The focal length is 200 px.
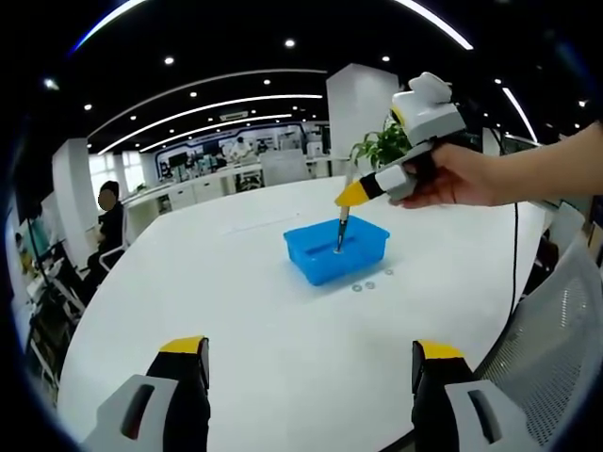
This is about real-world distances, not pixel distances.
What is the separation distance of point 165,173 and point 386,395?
6015 millimetres

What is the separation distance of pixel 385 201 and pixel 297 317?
568 mm

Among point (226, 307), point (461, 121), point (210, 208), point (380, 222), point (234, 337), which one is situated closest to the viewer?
point (461, 121)

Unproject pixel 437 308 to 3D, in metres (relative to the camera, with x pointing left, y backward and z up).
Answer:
(-0.184, -0.238, -0.096)

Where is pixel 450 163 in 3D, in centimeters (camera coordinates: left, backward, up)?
(-14.2, -15.5, 8.2)

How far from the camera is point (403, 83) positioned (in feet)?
7.582

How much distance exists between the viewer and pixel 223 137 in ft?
13.781

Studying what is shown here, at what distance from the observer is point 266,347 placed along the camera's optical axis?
0.216 metres

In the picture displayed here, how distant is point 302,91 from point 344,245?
14.872ft

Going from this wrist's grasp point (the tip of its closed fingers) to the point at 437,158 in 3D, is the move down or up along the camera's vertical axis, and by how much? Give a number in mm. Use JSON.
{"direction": "up", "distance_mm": 145}

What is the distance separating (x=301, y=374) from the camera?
0.183m

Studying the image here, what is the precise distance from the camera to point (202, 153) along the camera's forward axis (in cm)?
416.6

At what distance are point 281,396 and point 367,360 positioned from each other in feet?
0.339

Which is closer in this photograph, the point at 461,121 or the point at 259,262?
the point at 461,121

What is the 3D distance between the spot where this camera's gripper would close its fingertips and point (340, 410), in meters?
0.109

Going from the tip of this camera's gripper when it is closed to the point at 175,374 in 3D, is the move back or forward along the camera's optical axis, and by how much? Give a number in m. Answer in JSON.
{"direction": "back", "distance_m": 0.060}

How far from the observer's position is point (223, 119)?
3.960m

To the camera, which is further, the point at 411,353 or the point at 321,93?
the point at 321,93

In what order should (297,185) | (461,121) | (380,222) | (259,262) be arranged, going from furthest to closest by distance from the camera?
(297,185) → (380,222) → (259,262) → (461,121)

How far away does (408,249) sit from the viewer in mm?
390

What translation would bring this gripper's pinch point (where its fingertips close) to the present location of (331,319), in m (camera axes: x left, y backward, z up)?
(-0.022, -0.136, -0.044)

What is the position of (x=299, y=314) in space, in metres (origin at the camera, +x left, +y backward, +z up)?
(0.018, -0.263, -0.100)

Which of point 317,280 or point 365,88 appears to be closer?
point 317,280

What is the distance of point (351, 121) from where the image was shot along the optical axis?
258.9cm

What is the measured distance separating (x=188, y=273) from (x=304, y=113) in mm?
5247

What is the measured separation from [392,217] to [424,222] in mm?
99

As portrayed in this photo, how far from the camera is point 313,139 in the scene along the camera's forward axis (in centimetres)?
475.1
